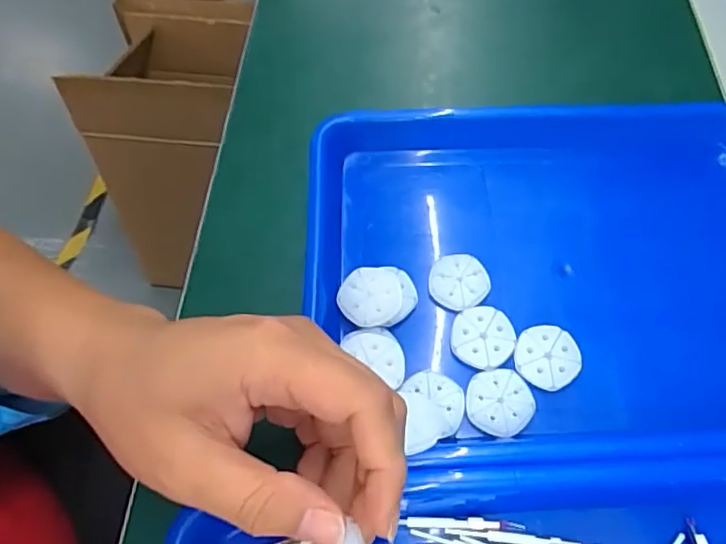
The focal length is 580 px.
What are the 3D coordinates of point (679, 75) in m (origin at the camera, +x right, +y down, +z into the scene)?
(0.271, -0.168, 0.463)

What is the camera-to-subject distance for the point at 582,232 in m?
0.379

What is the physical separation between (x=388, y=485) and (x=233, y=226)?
25.9 cm

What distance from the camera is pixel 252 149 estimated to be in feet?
1.516

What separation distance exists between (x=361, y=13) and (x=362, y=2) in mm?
16

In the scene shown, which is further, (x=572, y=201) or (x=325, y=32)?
(x=325, y=32)

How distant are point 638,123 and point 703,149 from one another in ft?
0.173

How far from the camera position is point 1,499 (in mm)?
361

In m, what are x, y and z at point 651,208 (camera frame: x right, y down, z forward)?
(0.202, -0.045, 0.383)

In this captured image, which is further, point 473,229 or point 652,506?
point 473,229

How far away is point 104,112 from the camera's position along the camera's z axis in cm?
88.5

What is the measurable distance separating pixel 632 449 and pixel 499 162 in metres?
0.215

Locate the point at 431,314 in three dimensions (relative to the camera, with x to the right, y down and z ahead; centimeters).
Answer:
(4.3, 2.7, 35.8)

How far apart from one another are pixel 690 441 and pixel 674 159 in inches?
8.19

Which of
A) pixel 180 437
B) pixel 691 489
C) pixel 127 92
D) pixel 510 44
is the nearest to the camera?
pixel 180 437

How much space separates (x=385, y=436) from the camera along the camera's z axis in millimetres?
216

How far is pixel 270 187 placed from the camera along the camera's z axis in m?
0.428

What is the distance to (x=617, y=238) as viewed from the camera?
1.235 feet

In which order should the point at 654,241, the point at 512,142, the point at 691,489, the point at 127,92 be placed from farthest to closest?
1. the point at 127,92
2. the point at 512,142
3. the point at 654,241
4. the point at 691,489

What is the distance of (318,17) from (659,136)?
0.312 m

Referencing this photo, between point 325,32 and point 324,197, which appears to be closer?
point 324,197

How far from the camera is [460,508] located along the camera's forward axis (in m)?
0.299

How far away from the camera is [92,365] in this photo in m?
0.254
